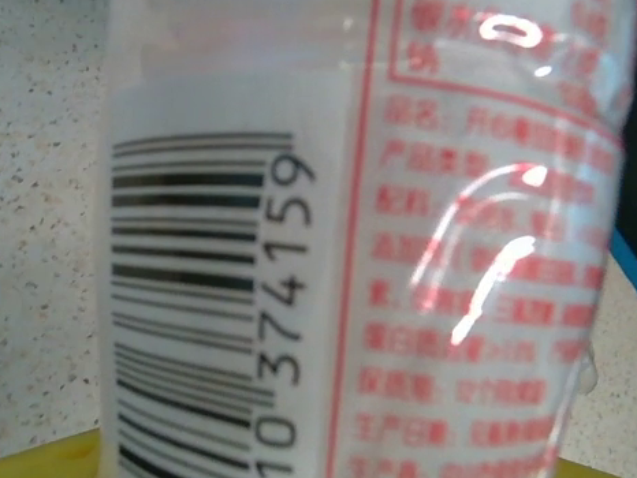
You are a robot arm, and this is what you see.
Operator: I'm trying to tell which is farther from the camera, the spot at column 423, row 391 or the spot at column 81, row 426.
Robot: The spot at column 81, row 426 is the farther one.
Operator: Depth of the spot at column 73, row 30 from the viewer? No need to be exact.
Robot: About 28 cm from the camera.
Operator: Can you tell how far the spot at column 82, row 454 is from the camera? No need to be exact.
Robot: 7 cm, roughly.
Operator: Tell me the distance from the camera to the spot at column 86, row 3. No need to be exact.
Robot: About 30 cm from the camera.
